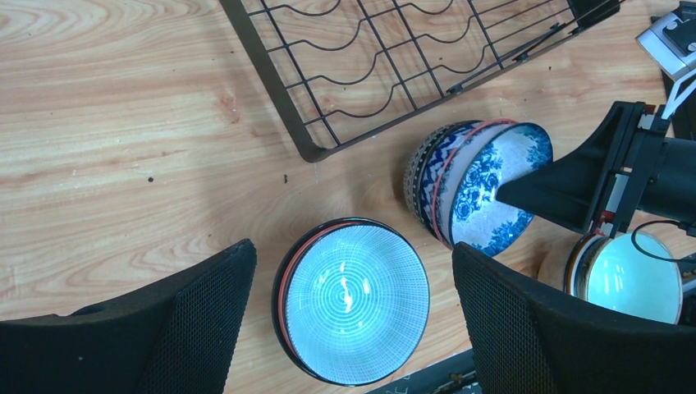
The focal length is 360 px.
quick q: the point at (473, 221) farther from cam than the point at (448, 164)? Answer yes or no. Answer: Yes.
How distant is the point at (414, 30) from the point at (114, 331)? (Unit: centimetres) Tell me briefly. Answer: My estimate is 40.3 cm.
Tell me how far into the scene the point at (414, 30) sits, measured from the camera. (Unit: centimetres) Tell me briefly. Answer: Looks like 38.8 cm.
What depth does the camera see the point at (177, 183) at? (Unit: centimetres) Tell me briefly. Answer: The camera is 29.7 cm from the point at (177, 183).
Tell me the distance from the viewpoint to the point at (341, 242). (Unit: centimetres) Tell me briefly. Answer: Its depth is about 25.3 cm.
the depth at the point at (114, 331)? (Unit: centimetres) Tell me briefly. Answer: That's 6.2 cm.
Could you tell me how far apart the point at (473, 221) and the point at (448, 164) really are? (Unit: centimetres) Tell me briefly. Answer: Close to 7.3 cm.
Could you check if the point at (656, 92) is closer to the camera than 20 cm? Answer yes or no. Answer: No.
